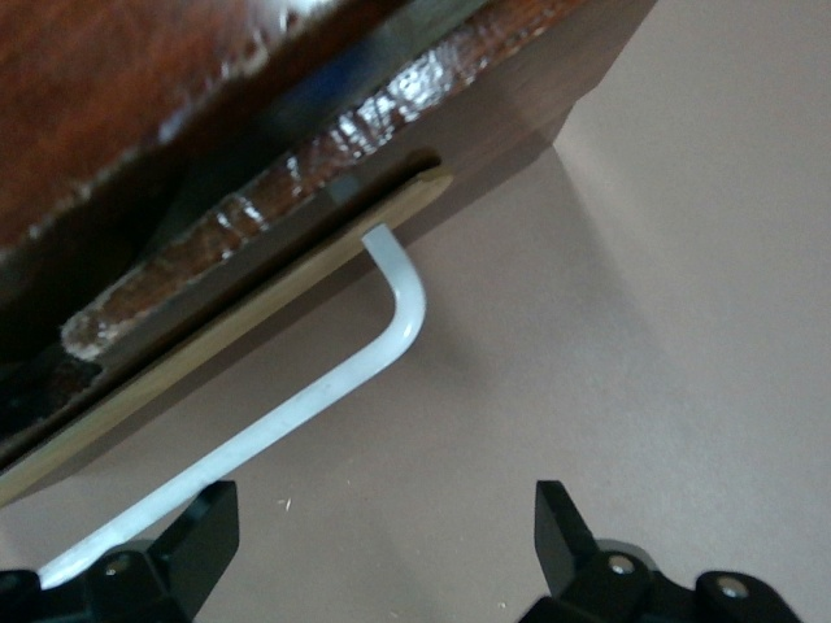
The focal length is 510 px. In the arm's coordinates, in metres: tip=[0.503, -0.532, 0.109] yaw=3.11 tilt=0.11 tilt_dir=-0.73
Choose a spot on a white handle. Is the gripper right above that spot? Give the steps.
White handle: pixel (117, 532)
Spot straight below the gripper: (420, 424)
Gap right in the picture ≈ -0.078 m
Gap up in the picture ≈ 0.000 m
Picture right, in the arm's axes = (cos(yaw), sin(yaw)) = (cos(3.11), sin(3.11)) = (-1.000, 0.032)
Picture up, in the arm's axes = (-sin(yaw), cos(yaw)) = (-0.032, -1.000)
Move = gap right × picture right + gap up × picture up = -0.078 × (-1.000, 0.032) + 0.000 × (-0.032, -1.000) = (0.078, -0.002) m
Goal = tip + move = (0.503, -0.532) + (0.078, -0.002) = (0.581, -0.534) m
Distance to move = √(0.078² + (-0.002)²) = 0.078 m
Lined up (within 0.02 m)? 0.078 ≥ 0.02, so no
